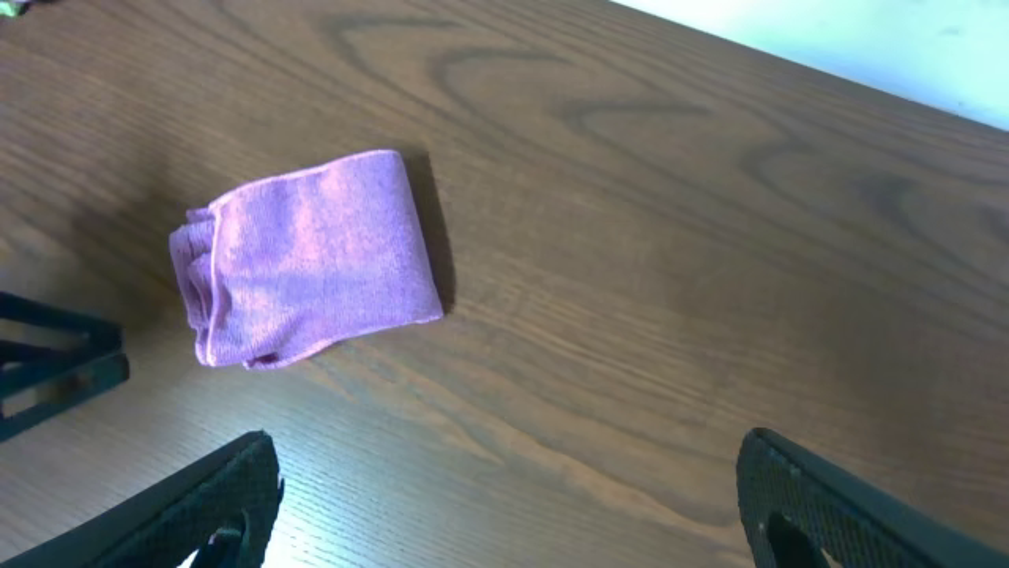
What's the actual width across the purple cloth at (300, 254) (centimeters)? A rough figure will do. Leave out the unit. 16
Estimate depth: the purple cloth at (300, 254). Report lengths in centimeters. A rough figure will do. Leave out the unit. 34
